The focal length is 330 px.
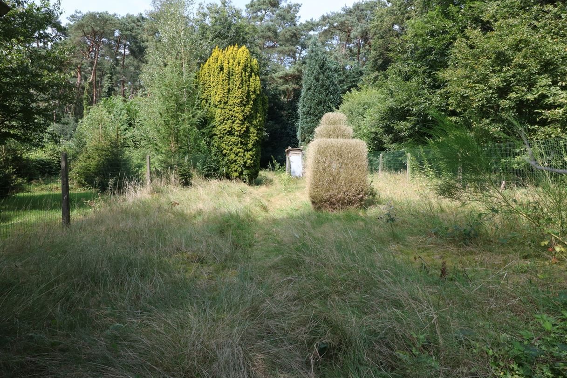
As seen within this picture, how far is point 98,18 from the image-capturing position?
26728 mm

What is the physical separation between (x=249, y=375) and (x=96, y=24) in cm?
3239

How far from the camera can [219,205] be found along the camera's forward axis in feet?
23.9

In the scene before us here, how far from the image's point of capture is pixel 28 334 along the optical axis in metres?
2.30

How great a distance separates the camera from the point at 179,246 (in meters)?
4.53

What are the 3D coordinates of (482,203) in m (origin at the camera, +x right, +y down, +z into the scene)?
(2.55, 0.19, 4.25)

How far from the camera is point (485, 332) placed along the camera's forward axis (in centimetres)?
208

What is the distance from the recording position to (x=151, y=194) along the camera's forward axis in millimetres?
7974

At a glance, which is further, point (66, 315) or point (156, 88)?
point (156, 88)

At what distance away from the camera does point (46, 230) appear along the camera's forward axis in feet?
15.9

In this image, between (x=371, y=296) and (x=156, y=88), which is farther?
(x=156, y=88)

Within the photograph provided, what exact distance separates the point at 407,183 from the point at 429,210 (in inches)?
137

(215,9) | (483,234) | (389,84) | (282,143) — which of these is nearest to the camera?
(483,234)

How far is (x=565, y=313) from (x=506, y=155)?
3175mm

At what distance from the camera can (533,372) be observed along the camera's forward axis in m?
1.78

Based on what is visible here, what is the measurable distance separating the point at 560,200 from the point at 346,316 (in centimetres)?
291

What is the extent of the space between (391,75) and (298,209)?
989 cm

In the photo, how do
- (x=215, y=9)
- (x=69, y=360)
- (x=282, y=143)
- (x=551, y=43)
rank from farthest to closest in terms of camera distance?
1. (x=282, y=143)
2. (x=215, y=9)
3. (x=551, y=43)
4. (x=69, y=360)

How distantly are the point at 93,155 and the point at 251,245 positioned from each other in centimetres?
815

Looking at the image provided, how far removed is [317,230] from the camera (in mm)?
5087

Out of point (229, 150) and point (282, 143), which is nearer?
point (229, 150)

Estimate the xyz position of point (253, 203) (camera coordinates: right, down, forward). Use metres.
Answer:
(-0.72, 0.35, 7.96)

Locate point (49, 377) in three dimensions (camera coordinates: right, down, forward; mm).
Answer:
(-1384, 1114, 1944)
